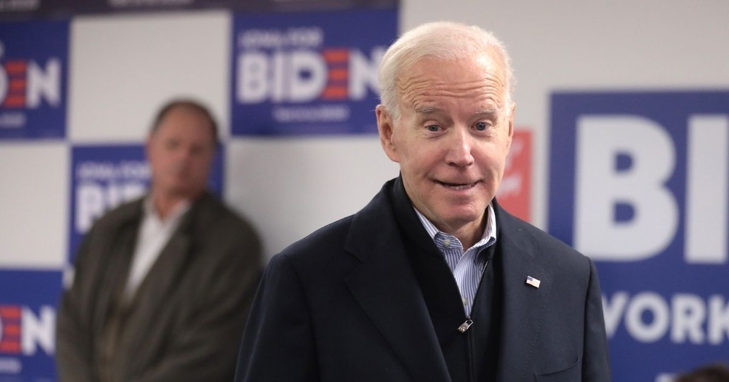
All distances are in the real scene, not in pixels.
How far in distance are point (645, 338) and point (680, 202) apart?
483 mm

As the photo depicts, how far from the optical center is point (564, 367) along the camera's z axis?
296cm

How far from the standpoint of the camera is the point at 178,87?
7488 millimetres

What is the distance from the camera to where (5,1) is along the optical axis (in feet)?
26.3

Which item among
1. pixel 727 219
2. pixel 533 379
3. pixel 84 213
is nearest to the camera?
pixel 533 379

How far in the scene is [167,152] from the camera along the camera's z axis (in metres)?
7.02

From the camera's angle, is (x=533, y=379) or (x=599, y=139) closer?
(x=533, y=379)

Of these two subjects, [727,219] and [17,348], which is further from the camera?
[17,348]

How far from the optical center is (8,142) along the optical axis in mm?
7965

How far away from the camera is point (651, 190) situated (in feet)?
20.8

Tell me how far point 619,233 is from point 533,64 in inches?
27.7

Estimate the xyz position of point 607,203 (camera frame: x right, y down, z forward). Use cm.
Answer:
(85, 4, 641)

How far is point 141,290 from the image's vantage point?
6789mm

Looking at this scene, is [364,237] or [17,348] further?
[17,348]

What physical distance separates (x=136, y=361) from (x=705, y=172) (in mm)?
2089

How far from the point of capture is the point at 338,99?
23.2 feet

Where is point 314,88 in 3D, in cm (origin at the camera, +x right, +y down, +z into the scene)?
(-19, -40, 711)

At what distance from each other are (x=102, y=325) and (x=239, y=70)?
119 cm

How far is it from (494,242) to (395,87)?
12.6 inches

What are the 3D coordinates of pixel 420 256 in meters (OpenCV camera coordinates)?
(0.09, 0.11, 2.99)

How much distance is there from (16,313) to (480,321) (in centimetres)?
517

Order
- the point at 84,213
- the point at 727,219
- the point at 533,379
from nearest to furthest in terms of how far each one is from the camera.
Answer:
the point at 533,379 < the point at 727,219 < the point at 84,213

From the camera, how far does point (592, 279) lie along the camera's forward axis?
3187 mm
